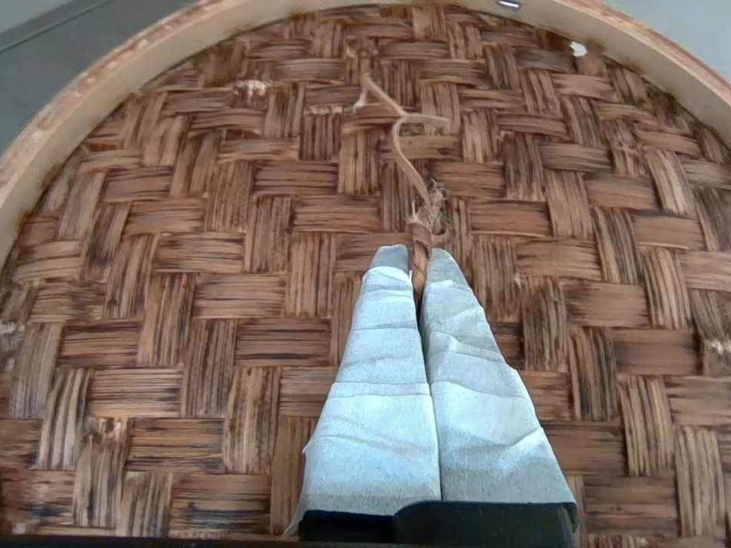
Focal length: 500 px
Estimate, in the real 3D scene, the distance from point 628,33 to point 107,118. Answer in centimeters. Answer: 18.5
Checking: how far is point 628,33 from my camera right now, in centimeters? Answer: 17.4
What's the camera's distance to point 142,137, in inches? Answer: 6.5
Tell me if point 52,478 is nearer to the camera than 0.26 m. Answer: yes
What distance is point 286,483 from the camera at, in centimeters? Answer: 12.4
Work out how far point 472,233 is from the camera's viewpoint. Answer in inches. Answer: 5.9
